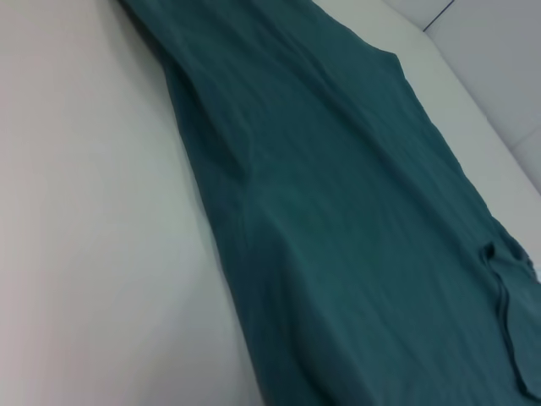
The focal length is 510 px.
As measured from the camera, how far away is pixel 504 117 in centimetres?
106.1

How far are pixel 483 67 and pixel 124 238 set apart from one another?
107.2cm

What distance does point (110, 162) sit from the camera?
10.73 inches

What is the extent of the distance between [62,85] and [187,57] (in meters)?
0.100

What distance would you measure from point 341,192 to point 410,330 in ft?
0.402

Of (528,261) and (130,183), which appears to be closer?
(130,183)

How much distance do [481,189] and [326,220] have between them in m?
0.418

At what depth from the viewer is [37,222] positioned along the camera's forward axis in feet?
0.725

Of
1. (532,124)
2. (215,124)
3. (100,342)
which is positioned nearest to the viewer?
(100,342)

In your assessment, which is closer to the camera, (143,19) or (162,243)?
(162,243)

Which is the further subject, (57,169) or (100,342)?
(57,169)

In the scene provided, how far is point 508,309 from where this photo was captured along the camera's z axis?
47.7 centimetres

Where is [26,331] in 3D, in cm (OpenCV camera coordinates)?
(-8.7, 4.6, 18.9)

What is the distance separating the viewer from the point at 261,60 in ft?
1.602

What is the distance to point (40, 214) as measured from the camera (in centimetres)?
22.5

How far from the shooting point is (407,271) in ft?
1.334

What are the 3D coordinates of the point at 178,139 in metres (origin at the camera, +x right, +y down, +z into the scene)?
(-0.054, -0.043, 0.326)

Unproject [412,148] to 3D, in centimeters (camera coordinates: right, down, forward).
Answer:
(17.6, -7.0, 61.8)

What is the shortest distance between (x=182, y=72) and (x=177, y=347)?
208 mm

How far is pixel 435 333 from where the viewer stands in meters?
0.374

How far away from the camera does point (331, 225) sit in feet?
1.227

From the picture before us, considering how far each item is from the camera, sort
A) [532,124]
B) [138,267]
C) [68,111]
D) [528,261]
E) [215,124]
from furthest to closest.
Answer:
1. [532,124]
2. [528,261]
3. [215,124]
4. [68,111]
5. [138,267]

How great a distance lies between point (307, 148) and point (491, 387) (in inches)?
9.01
